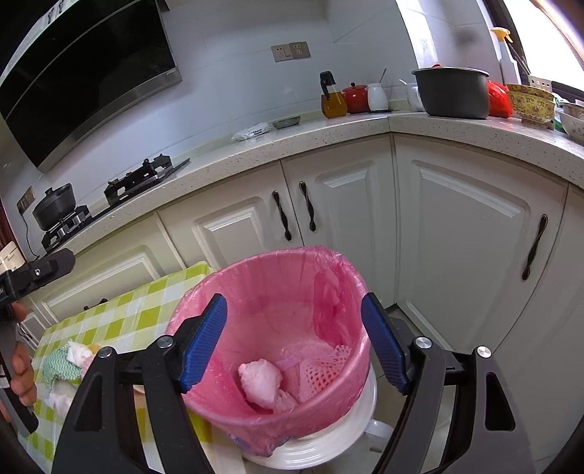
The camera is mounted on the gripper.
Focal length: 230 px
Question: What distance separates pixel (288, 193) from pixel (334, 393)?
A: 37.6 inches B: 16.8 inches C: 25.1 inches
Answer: B: 16.8 inches

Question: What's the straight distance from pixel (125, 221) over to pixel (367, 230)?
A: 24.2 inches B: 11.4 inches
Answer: A: 24.2 inches

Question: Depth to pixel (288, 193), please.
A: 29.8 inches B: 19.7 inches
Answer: B: 19.7 inches

